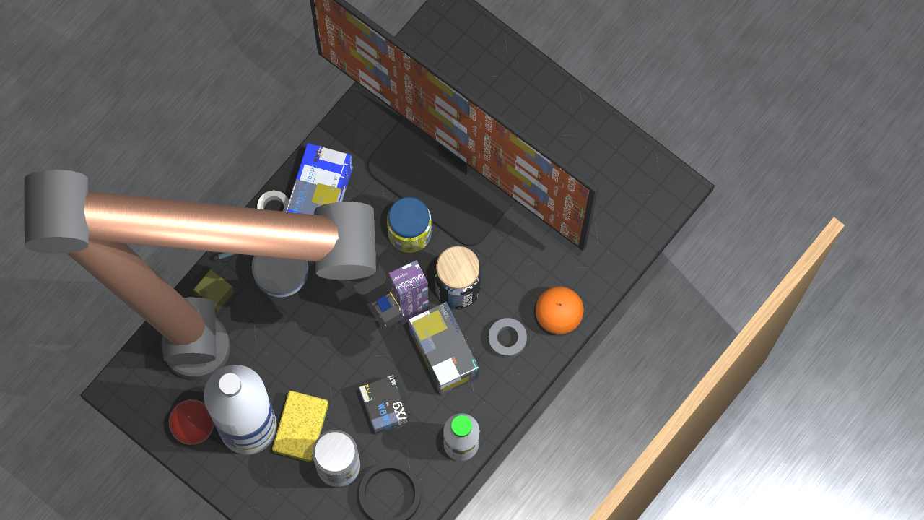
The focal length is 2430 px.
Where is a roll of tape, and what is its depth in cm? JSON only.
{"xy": [513, 327], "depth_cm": 369.6}
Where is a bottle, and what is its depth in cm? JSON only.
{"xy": [461, 437], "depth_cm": 354.3}
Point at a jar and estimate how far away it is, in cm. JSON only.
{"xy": [408, 224], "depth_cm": 365.9}
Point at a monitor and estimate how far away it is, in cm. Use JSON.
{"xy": [450, 139], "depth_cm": 361.3}
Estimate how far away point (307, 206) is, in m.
3.69
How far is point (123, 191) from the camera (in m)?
4.52
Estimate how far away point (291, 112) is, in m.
4.57
